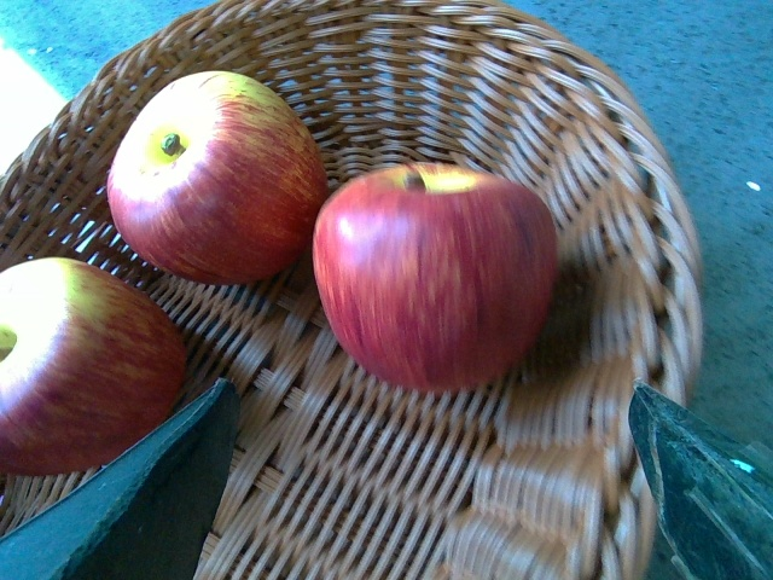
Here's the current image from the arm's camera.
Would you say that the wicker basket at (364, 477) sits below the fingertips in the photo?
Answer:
Yes.
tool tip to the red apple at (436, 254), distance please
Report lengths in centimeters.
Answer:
approx 4 cm
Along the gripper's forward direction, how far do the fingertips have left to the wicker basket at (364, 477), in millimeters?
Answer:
Approx. 41 mm.
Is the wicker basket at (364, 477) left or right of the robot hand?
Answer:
Left.
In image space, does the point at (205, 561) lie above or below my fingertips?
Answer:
Below.
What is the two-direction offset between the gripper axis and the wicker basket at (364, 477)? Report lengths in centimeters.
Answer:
Left by 2 cm / down by 7 cm.
